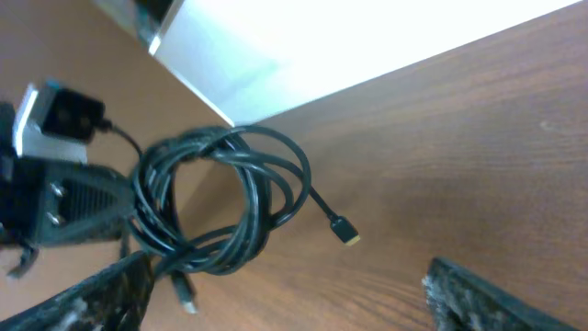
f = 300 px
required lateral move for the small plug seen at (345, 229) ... right
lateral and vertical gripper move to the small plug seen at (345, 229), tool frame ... 46 mm to the right, 85 mm down
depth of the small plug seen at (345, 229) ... 255 mm
